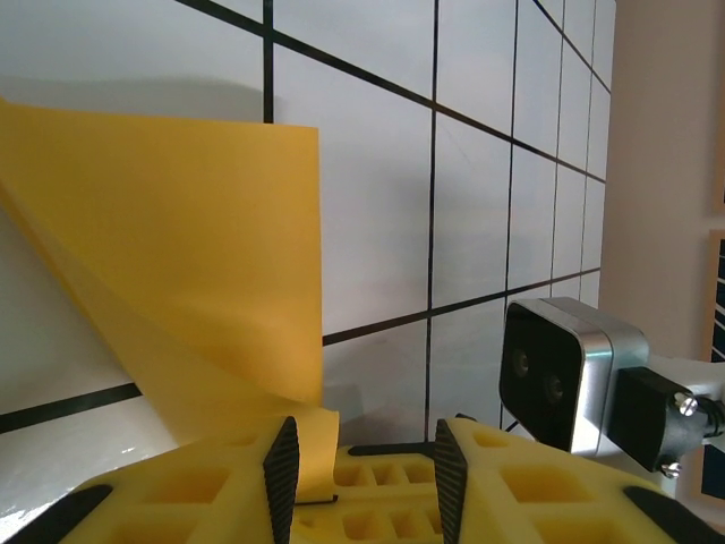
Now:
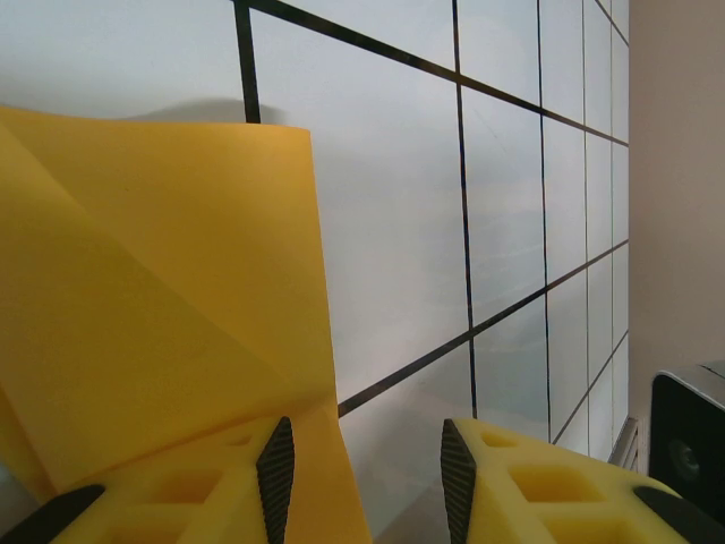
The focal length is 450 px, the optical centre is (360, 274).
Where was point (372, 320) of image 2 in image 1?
[341, 286]
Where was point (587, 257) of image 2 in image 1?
[552, 275]
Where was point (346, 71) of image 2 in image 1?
[337, 92]
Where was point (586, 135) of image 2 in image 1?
[558, 167]
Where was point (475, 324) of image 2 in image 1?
[433, 310]
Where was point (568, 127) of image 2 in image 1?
[539, 157]
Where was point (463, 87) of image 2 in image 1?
[438, 114]
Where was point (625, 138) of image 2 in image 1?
[602, 175]
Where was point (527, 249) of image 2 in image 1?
[489, 257]
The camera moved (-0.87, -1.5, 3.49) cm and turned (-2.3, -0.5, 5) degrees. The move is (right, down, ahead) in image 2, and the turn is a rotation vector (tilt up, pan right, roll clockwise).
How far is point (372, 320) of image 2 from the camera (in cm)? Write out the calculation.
In image 1: (341, 286)
Lens distortion: small
With the camera's turn undone = (341, 286) rotated by (2.3, 0.5, -5) degrees = (345, 269)
Shift in y = 269 - 320 = -51 px
Pixels from centre = 269 - 274 = -5 px
Depth = (focal length * move down - pixels from centre * move ahead) / shift = (450 * (-1.5) - (-5) * 3.49) / (-51) = (-675 - (-17.45)) / (-51) = -657.55 / (-51) = 12.9 cm
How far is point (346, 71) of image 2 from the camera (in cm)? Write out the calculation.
In image 1: (337, 92)
Lens distortion: small
With the camera's turn undone = (337, 92) rotated by (2.3, 0.5, -5) degrees = (324, 73)
Shift in x = 324 - 346 = -22 px
Pixels from centre = 324 - 360 = -36 px
Depth = (focal length * move right - pixels from centre * move ahead) / shift = (450 * (-0.87) - (-36) * 3.49) / (-22) = (-391.5 - (-125.64)) / (-22) = -265.86 / (-22) = 12.1 cm
